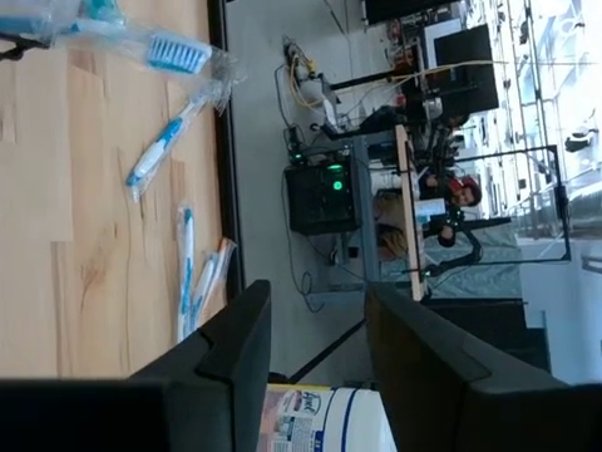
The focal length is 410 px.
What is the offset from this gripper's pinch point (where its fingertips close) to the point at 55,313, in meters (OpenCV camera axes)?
(-0.189, 0.047, 0.185)

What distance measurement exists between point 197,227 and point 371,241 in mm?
2756

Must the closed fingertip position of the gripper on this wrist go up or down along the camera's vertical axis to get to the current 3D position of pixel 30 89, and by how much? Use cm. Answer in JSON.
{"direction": "up", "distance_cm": 12.1}

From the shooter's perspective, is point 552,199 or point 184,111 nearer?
point 184,111

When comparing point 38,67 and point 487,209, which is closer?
point 38,67

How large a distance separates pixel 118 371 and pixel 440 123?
3523mm

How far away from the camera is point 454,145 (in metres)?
3.658

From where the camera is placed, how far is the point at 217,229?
20.44 inches

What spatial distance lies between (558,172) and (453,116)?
1.011m

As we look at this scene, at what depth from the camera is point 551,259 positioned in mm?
3489

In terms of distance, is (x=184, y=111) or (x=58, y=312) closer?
(x=58, y=312)

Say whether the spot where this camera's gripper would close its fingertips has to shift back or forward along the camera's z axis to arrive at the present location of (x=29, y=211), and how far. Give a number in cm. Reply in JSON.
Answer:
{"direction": "forward", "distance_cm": 17.4}

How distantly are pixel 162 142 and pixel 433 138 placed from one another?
10.966 feet

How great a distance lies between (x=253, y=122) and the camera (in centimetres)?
272.0

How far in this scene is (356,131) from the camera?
11.644ft

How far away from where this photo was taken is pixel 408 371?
0.255 feet

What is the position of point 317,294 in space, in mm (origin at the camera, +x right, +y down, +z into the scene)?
(137, 569, 3405)

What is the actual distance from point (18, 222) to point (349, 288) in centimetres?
328.1

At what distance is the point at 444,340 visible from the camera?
72 millimetres

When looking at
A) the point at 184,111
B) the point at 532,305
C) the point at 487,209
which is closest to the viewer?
the point at 184,111

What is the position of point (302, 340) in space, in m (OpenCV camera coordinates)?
(0.011, 0.888, 3.153)

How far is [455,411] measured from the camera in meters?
0.062

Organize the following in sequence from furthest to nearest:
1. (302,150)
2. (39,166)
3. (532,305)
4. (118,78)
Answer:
(532,305), (302,150), (118,78), (39,166)

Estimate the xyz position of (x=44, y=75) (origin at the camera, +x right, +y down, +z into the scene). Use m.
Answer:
(-0.199, -0.117, 0.304)

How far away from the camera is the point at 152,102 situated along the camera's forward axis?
42.1cm

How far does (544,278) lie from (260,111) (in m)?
3.522

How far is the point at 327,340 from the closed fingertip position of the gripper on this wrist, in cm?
373.1
